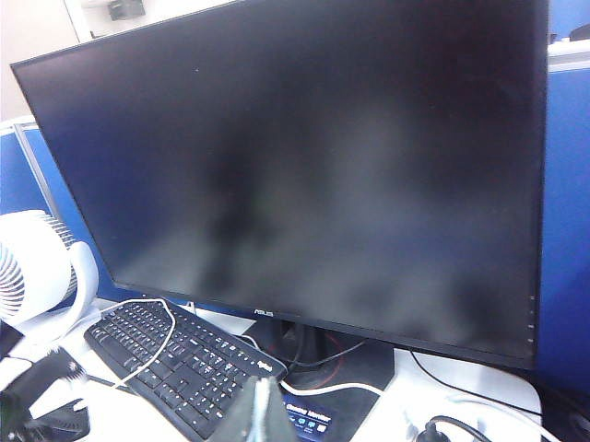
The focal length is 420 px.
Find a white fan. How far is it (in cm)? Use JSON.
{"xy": [46, 264], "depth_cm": 58.9}
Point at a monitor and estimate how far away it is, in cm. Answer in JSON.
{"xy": [324, 163], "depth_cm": 34.9}
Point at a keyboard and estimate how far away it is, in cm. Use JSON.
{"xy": [194, 382], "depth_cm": 52.0}
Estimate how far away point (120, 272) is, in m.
0.57
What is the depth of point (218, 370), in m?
0.53
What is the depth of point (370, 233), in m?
0.36
